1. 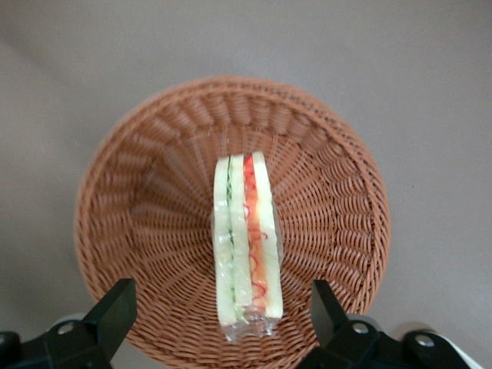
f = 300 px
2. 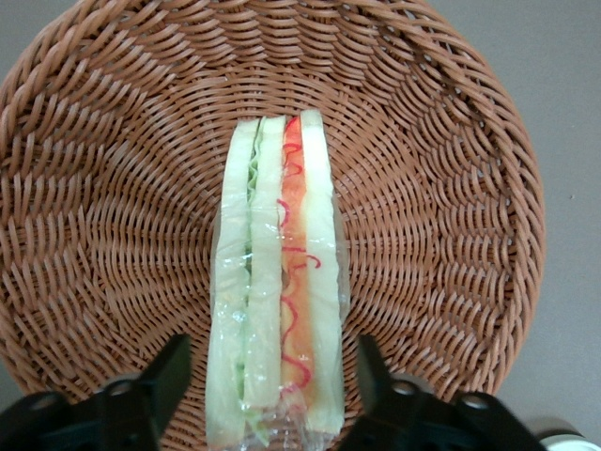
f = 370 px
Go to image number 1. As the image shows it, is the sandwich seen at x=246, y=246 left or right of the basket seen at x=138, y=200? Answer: right
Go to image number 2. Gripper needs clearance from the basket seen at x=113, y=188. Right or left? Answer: right
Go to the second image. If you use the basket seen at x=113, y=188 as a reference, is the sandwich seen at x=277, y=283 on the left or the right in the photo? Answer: right
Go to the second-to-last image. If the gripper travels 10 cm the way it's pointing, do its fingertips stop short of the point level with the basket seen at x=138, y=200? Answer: Yes
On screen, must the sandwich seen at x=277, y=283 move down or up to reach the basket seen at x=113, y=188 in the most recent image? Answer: up
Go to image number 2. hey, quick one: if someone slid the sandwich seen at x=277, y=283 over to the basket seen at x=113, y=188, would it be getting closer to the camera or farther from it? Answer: farther
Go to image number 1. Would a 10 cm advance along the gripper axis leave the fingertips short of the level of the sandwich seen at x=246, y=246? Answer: No
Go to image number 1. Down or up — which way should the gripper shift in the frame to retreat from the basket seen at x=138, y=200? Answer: down
